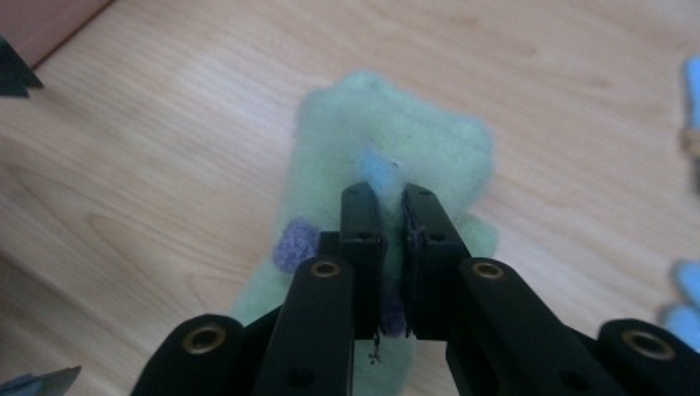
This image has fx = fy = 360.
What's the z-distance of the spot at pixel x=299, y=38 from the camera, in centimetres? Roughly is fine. About 22 cm from the camera.
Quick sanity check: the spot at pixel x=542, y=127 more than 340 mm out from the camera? no
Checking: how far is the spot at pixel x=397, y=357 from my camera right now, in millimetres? Depth: 154 mm.
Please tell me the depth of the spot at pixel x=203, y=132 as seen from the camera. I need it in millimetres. I'd estimate 193 mm.
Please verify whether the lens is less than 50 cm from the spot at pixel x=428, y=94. yes
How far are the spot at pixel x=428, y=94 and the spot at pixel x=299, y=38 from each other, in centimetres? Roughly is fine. Approximately 9 cm.
